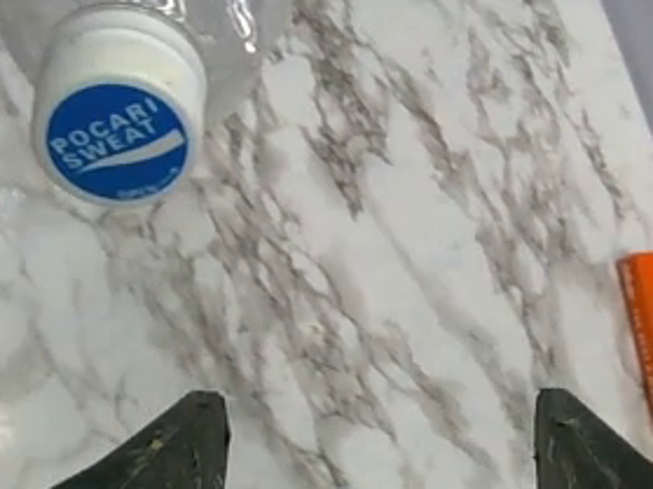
The cap near (120, 87) wider than 5.3cm? Return a boolean. -> False
Must the cap near (120, 87) go left or right to be in the horizontal centre of the picture? -> Right.
